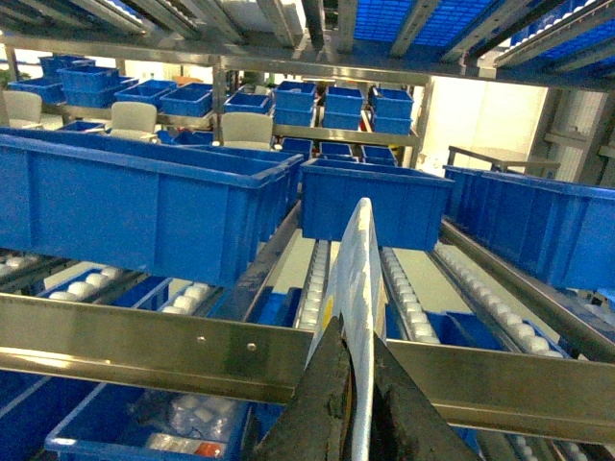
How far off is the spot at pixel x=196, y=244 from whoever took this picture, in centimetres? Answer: 57.5 centimetres
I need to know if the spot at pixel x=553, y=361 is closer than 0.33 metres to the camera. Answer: no
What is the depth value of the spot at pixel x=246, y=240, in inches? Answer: 23.3 inches
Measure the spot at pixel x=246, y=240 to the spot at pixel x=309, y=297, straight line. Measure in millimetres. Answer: 131 millimetres
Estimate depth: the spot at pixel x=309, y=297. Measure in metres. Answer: 0.597 metres
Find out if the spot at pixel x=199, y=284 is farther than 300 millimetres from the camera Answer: yes
